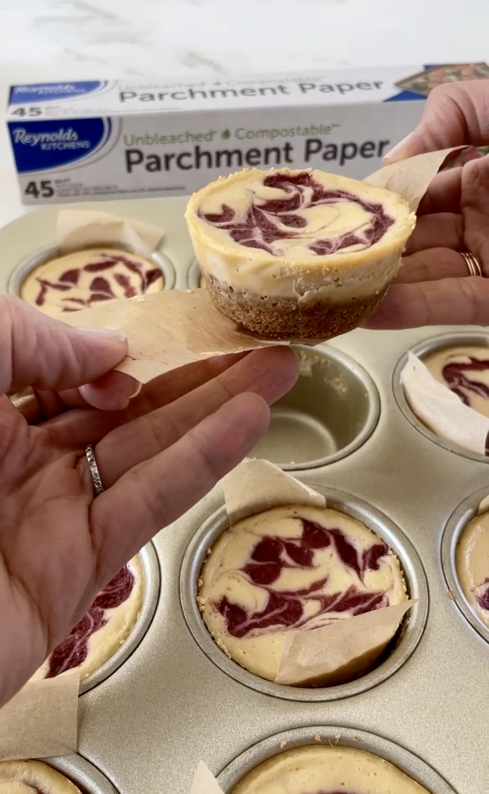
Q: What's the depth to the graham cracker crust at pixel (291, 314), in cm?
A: 30.5
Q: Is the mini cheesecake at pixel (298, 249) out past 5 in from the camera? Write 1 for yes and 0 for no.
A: 1
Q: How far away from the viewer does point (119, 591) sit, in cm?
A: 33.9
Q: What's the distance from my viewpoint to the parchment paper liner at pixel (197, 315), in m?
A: 0.334
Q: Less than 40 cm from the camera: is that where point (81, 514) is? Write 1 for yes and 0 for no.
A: 1
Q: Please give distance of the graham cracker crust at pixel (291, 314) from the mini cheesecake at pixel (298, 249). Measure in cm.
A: 2.0
